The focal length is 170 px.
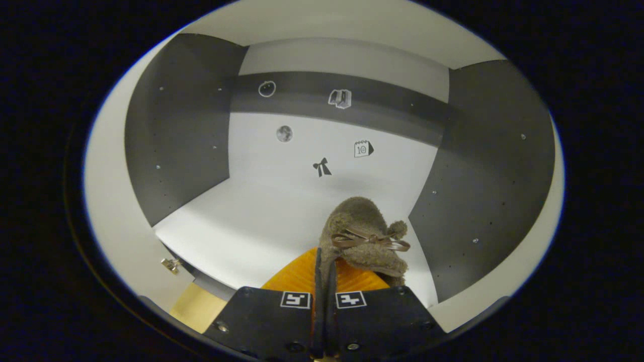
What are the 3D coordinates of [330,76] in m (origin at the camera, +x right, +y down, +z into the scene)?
(0.015, -0.241, 0.248)

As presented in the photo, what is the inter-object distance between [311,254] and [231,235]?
173 mm

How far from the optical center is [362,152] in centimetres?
30.9

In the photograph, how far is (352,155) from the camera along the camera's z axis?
0.316 meters

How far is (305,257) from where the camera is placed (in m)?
0.122

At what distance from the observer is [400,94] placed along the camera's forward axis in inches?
9.41

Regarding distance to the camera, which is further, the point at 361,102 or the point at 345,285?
the point at 361,102

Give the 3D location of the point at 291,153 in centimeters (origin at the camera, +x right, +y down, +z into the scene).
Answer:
(-6.7, -7.8, 33.6)

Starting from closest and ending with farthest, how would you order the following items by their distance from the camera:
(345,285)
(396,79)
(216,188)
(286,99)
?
(345,285) < (396,79) < (286,99) < (216,188)

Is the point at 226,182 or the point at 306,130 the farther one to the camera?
the point at 226,182

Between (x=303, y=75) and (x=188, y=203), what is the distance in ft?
1.279

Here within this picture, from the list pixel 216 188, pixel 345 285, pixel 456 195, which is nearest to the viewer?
pixel 345 285

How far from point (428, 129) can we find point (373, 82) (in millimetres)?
153

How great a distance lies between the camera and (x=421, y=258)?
22.1cm

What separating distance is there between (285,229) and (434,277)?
27.1 cm

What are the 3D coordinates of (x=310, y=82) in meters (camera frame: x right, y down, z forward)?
(-0.024, -0.231, 0.259)

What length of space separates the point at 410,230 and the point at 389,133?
23.6 centimetres

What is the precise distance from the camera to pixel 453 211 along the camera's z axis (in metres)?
0.184

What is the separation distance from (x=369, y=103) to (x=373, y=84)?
50mm

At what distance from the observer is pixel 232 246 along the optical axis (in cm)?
20.2

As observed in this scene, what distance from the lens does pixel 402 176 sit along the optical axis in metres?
0.314

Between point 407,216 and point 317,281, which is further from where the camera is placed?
point 407,216

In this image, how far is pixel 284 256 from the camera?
20.8cm
